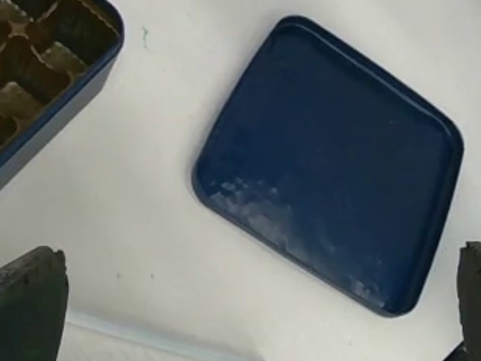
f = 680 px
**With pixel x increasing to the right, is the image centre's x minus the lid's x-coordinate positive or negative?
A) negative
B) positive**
A

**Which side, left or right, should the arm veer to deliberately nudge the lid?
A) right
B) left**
A

